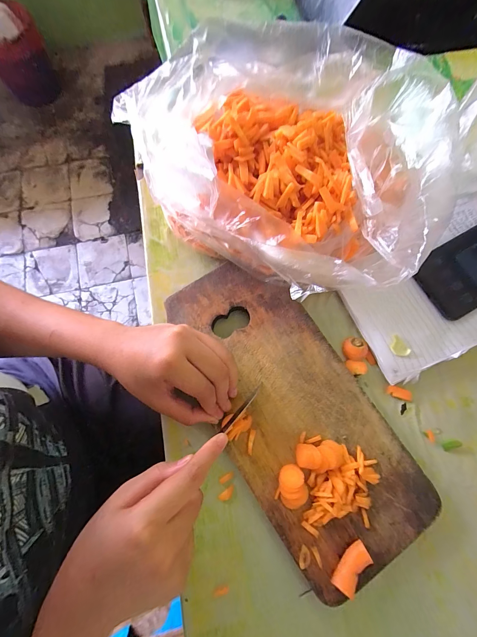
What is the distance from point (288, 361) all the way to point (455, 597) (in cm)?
24.4

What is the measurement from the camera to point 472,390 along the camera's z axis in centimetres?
28.2

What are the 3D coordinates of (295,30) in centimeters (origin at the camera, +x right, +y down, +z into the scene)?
(5.1, -25.7, 24.5)

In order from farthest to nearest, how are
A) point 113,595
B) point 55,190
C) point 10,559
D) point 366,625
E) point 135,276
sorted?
point 55,190 → point 135,276 → point 366,625 → point 10,559 → point 113,595

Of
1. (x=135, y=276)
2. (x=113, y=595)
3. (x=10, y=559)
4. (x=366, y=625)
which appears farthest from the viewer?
(x=135, y=276)

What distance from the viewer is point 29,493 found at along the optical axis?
235 millimetres

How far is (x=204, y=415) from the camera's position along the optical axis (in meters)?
0.240

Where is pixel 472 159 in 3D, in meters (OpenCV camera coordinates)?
(0.219, -0.149, 0.258)

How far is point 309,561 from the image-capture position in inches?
8.87

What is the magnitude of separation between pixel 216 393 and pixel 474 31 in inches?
28.65

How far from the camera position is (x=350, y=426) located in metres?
0.257

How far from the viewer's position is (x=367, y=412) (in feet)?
0.853

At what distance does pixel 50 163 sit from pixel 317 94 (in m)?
1.469

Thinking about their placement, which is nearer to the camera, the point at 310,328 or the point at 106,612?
the point at 106,612

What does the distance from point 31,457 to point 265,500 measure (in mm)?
211

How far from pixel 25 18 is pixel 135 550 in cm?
189.3

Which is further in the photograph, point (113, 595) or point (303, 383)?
point (303, 383)

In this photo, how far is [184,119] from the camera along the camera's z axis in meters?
0.249

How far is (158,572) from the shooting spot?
167mm

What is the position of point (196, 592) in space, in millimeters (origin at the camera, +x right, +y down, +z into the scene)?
(-35, 230, 232)

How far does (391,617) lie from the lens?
232mm

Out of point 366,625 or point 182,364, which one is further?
point 366,625

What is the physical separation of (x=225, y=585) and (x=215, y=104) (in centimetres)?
43.5
